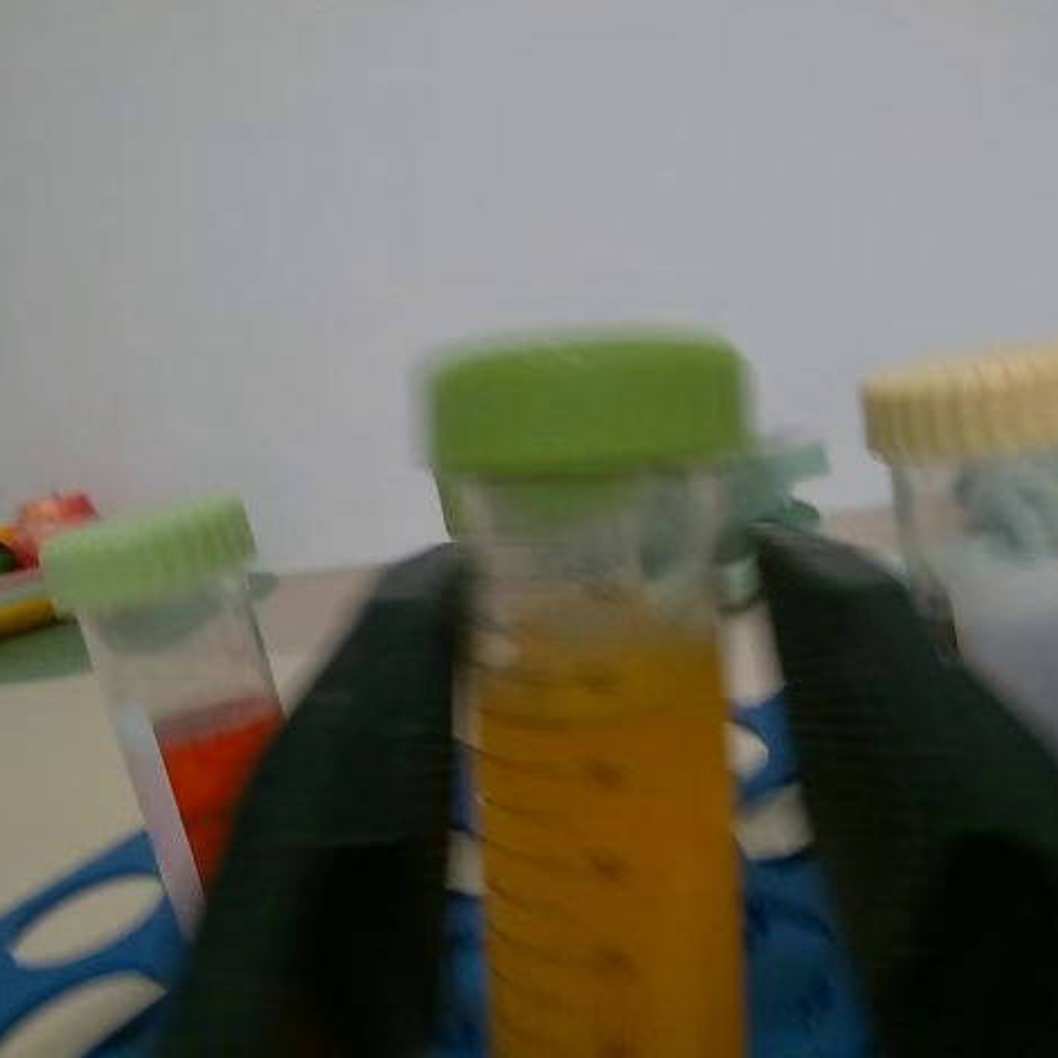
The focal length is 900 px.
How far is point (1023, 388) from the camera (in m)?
0.12
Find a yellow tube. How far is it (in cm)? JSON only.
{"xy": [602, 831], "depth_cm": 8.9}
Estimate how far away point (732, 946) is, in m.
0.09
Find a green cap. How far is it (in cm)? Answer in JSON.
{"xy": [588, 404], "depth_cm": 8.3}
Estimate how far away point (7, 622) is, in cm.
63.4
